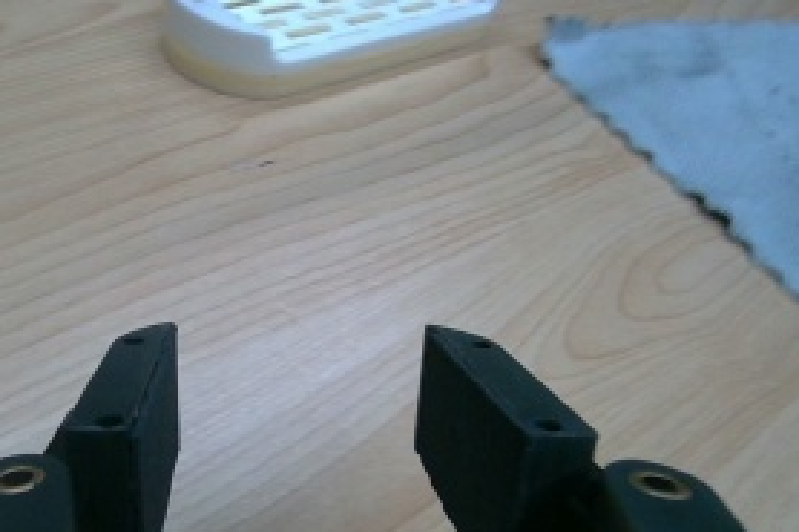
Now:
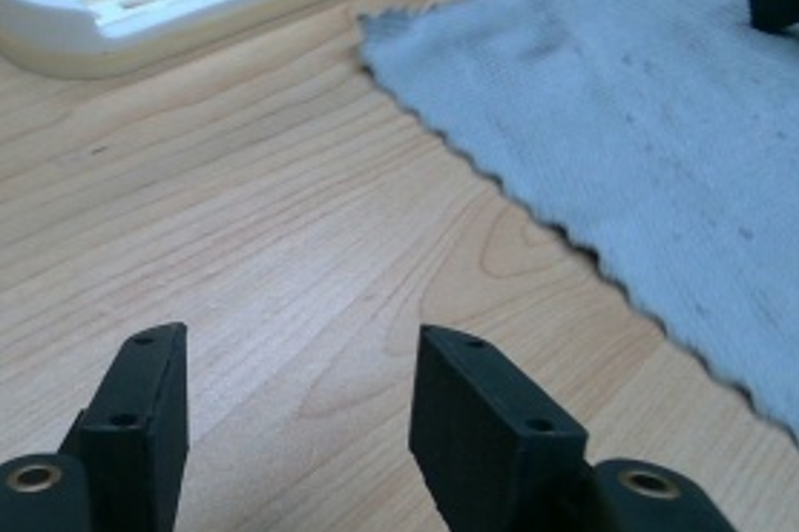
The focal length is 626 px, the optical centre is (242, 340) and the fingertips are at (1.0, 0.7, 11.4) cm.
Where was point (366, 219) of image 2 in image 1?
[512, 253]
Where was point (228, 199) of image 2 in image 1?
[387, 220]
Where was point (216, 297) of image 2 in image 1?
[381, 307]
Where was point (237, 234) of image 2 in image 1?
[397, 252]
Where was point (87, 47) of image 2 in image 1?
[257, 68]
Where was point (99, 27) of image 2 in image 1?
[272, 51]
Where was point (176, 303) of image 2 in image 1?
[345, 308]
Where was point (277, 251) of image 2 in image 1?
[434, 272]
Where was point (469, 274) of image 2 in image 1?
[610, 314]
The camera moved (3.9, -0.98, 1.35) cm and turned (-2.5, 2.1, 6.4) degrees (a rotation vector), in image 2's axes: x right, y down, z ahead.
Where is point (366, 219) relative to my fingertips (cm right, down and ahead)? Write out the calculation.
Match in image 1: (512, 253)
Lens distortion: small
With the camera's turn undone = (512, 253) rotated by (2.5, -2.1, -6.4) degrees = (475, 198)
Parallax in x = 475 - 366 = 109 px
Pixels from centre = 475 - 242 = 233 px
Depth = (focal length × move right - pixels from centre × move ahead) / parallax = (626 × 3.9 - 233 × 1.35) / 109 = (2441.4 - 314.55) / 109 = 2126.85 / 109 = 19.5 cm
Right of the camera = (x - centre x) × depth / focal length = (366 - 242) × 19.5 / 626 = 3.9 cm
Down from the camera = (y - centre y) × depth / focal length = (219 - 340) × 19.5 / 626 = -3.8 cm
Offset = (right, down, depth) - fingertips = (3.9, -3.8, 19.5) - (1.0, 0.7, 11.4) = (2.9, -4.5, 8.1) cm
If I closed now, would that point be between the fingertips? no
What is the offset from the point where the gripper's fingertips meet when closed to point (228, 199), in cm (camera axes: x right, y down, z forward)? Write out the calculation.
Match in image 1: (387, 220)
Lens distortion: small
With the camera's turn undone = (387, 220) rotated by (2.5, -2.1, -6.4) degrees = (349, 178)
Parallax in x = 349 - 228 = 121 px
Pixels from centre = 349 - 242 = 107 px
Depth = (focal length × move right - pixels from centre × move ahead) / parallax = (626 × 3.9 - 107 × 1.35) / 121 = (2441.4 - 144.45) / 121 = 2296.95 / 121 = 19.0 cm
Right of the camera = (x - centre x) × depth / focal length = (228 - 242) × 19.0 / 626 = -0.4 cm
Down from the camera = (y - centre y) × depth / focal length = (199 - 340) × 19.0 / 626 = -4.3 cm
Offset = (right, down, depth) - fingertips = (-0.4, -4.3, 19.0) - (1.0, 0.7, 11.4) = (-1.4, -5.0, 7.6) cm
If I closed now, would that point be between the fingertips? no
